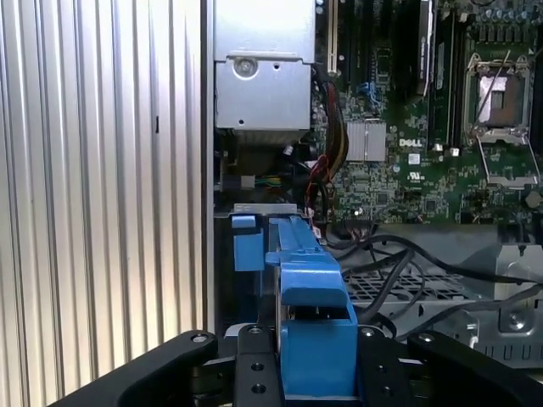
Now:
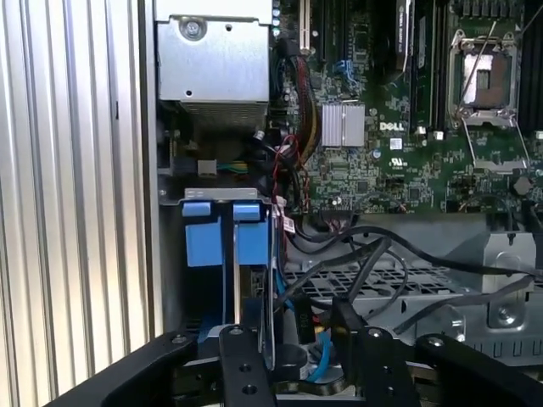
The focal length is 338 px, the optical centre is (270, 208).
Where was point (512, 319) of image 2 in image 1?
[522, 324]
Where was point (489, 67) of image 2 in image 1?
[503, 88]
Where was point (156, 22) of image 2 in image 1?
[215, 61]
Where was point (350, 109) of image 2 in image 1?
[373, 127]
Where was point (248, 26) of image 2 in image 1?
[293, 65]
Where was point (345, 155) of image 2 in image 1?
[367, 169]
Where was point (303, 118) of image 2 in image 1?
[332, 138]
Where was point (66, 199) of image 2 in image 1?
[110, 206]
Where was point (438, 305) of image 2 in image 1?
[453, 310]
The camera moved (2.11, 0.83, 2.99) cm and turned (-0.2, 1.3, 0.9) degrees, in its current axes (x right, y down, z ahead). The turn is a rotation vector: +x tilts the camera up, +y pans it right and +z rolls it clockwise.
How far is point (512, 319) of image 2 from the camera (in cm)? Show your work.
In image 1: (522, 324)
Lens distortion: small
Corrected for the turn = (522, 324) rotated by (0.2, -1.3, -0.9) degrees = (512, 317)
Disparity in y = 317 - 319 = -2 px, too small to triangulate
Depth: about 29.5 cm
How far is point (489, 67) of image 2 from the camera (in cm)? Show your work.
In image 1: (503, 88)
Lens distortion: small
Corrected for the turn = (503, 88) rotated by (0.2, -1.3, -0.9) degrees = (490, 85)
Disparity in y = 85 - 67 = 18 px
Pixels from centre = 85 - 208 = -123 px
Depth = (focal length * move down - pixels from centre * move ahead) / disparity = (338 * 0.83 - (-123) * 2.99) / 18 = (280.54 - (-367.77)) / 18 = 648.31 / 18 = 36.0 cm
